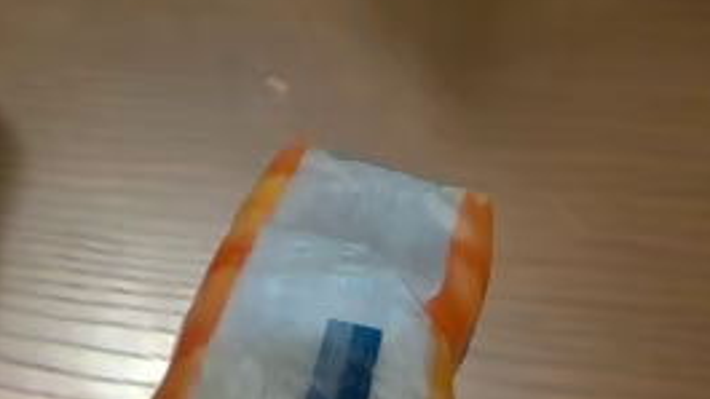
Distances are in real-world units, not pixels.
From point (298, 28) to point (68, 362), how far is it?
121mm

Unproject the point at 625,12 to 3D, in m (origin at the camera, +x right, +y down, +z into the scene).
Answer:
(0.071, -0.050, 0.236)

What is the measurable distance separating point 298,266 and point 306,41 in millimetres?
165

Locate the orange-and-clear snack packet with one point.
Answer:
(336, 352)

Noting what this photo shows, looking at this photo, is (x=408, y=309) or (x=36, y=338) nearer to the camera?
(x=408, y=309)

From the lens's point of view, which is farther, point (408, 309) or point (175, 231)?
point (175, 231)

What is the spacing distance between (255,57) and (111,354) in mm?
98

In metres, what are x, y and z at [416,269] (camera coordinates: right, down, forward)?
(0.006, 0.007, 0.086)

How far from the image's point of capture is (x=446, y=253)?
90 mm

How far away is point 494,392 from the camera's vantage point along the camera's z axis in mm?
255

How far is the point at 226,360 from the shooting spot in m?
0.074

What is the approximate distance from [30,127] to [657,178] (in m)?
0.176

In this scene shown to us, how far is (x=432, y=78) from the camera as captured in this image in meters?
0.240

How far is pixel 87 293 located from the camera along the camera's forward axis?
9.96 inches

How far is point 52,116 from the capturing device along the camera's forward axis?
245 millimetres

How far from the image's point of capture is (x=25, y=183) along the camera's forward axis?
24.8cm

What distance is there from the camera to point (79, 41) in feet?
0.791
